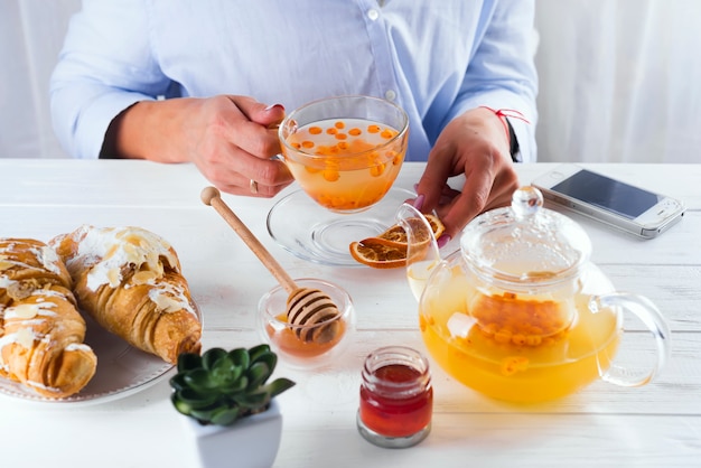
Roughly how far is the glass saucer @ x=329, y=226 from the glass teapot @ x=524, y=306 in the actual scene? ~26.5 centimetres
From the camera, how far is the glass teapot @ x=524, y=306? About 79.7 centimetres from the camera.
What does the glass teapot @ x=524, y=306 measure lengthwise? I make the glass teapot @ x=524, y=306 about 17.6 centimetres.
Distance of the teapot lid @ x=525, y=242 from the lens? 79.9 centimetres.
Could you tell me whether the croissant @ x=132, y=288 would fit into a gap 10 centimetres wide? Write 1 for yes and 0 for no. 1
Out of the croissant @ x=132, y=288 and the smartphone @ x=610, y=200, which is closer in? The croissant.
